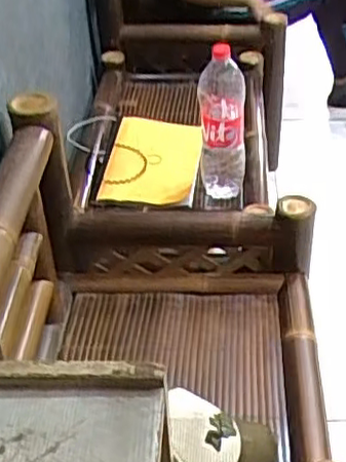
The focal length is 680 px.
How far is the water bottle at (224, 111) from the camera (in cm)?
136.5
